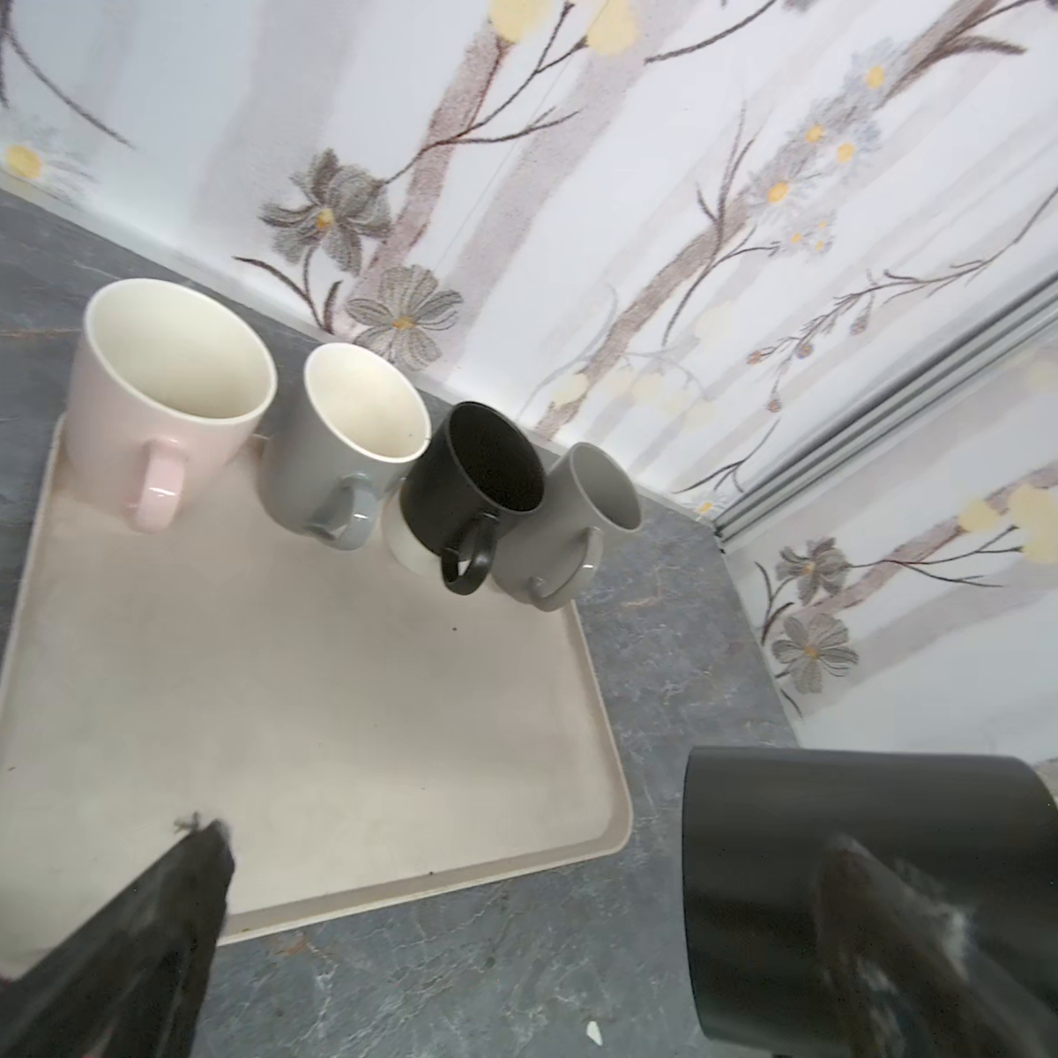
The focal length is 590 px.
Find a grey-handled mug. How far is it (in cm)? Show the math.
Pixel: (584, 519)
Edge pixels: (510, 594), (622, 469)
Size in the image = sqrt((622 - 510)**2 + (594 - 469)**2) = 168 px
Actual size ~ 13.0 cm
Distance = focal length * actual size / size in the image = 590 * 13.0 / 168 = 45.7 cm
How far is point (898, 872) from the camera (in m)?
0.148
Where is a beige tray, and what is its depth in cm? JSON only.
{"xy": [237, 674], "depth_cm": 31.0}
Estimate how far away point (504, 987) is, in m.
0.322
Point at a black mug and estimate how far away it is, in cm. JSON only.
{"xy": [449, 479], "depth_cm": 37.0}
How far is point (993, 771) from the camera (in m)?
0.162
